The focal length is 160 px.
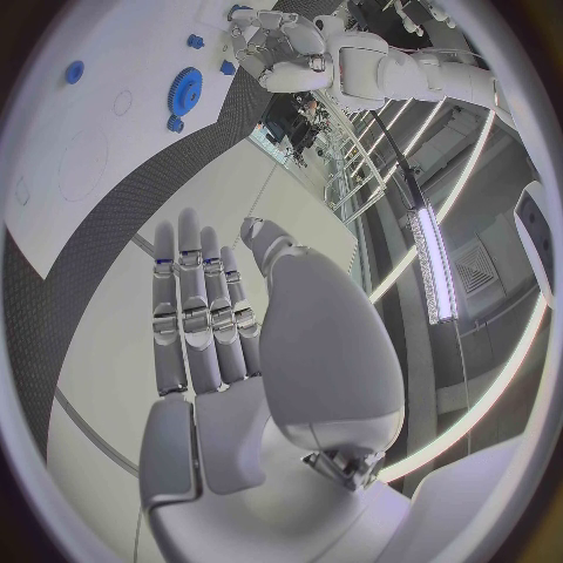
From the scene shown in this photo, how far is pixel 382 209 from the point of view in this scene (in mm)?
2626

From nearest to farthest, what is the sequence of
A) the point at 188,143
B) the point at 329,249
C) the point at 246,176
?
1. the point at 188,143
2. the point at 246,176
3. the point at 329,249

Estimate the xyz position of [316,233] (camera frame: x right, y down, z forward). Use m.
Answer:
(0.363, -0.345, 1.391)

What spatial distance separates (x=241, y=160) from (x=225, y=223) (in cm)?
42.6

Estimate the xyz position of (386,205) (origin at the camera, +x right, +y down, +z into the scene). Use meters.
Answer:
(2.183, -1.199, 2.561)

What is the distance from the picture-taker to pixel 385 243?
7.723 feet

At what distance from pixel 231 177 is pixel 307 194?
25.61 inches

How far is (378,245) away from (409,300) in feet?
3.369

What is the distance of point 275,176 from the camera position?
3.960 feet

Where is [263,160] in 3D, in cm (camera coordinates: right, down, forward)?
(-10.4, -79.1, 114.9)

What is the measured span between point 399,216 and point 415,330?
5.411 ft

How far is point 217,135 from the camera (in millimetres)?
348

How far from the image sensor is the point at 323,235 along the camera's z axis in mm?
1408

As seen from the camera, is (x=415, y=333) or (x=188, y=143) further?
(x=415, y=333)

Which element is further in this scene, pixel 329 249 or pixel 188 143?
pixel 329 249

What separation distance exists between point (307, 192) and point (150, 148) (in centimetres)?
130.5

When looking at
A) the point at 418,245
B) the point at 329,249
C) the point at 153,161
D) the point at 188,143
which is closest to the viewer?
the point at 153,161

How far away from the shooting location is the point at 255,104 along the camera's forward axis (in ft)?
1.371

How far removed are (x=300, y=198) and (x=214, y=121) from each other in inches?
43.66

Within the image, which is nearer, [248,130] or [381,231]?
[248,130]

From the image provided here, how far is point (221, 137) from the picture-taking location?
1.243 feet

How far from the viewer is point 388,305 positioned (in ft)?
6.590

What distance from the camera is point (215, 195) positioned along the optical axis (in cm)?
109.1
